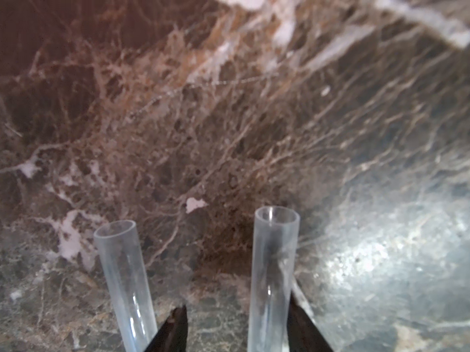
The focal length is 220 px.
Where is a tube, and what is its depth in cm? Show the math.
Position in the image: (275, 233)
Edges: (250, 299), (288, 302)
Size in pixels = √((288 − 250)² + (302 − 299)²) = 38 px
Physical size ≈ 1.6 cm
Distance from the camera = focal length × physical size / size in pixels = 220 × 1.6 / 38 = 9.3 cm
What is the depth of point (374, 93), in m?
0.069
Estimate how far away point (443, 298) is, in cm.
8.4
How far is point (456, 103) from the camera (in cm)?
6.7
